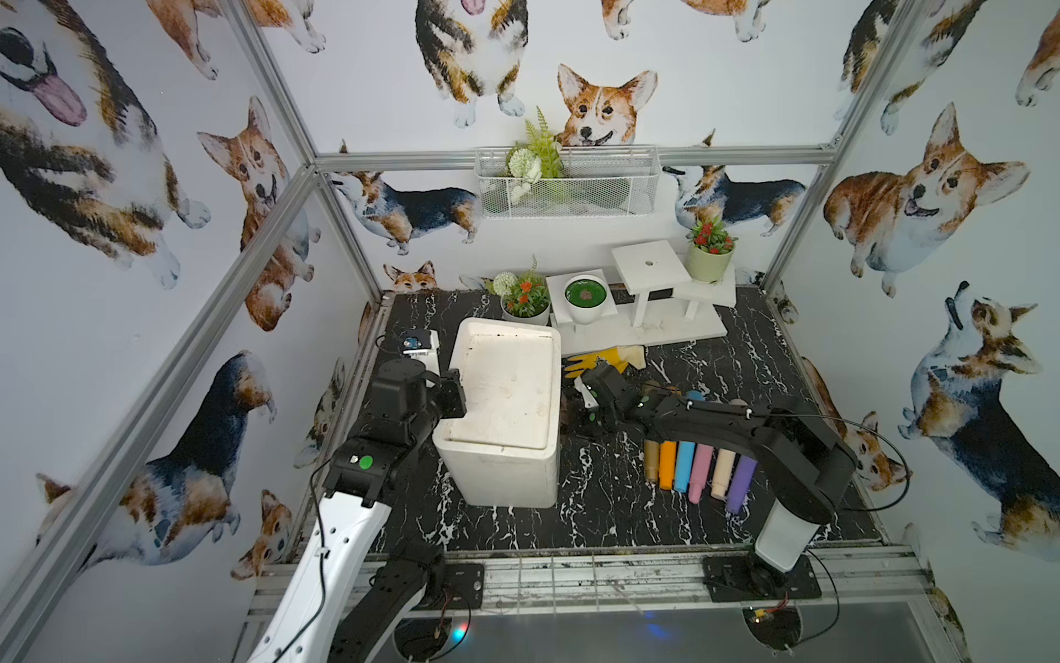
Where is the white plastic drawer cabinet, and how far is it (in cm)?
(504, 452), 64.8 cm
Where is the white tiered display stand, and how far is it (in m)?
(668, 306), 1.165 m
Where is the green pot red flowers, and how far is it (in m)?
(710, 248), 0.975 m
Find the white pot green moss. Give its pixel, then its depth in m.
(586, 295), 0.914 m
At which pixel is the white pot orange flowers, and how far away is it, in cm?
(525, 295), 98.1 cm
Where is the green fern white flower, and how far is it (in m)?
(539, 158), 0.826 m
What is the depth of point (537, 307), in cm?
102.8
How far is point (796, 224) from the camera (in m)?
1.087
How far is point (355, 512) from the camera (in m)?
0.446
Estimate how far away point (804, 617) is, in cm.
72.3
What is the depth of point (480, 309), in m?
1.199
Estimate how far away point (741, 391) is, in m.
1.016
